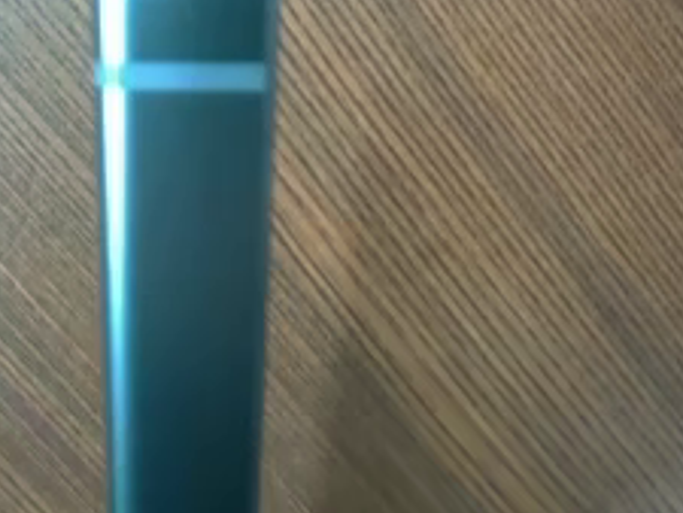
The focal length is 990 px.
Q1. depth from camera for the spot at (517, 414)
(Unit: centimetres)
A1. About 24.4 centimetres.

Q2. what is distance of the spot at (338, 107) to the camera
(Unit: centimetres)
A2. About 22.8 centimetres.

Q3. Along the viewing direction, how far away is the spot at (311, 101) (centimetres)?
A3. About 22.7 centimetres.

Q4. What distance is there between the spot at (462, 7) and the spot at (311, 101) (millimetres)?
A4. About 39 millimetres.

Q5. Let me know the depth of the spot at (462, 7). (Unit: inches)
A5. About 8.9 inches.

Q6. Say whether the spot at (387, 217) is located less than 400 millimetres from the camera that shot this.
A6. Yes.

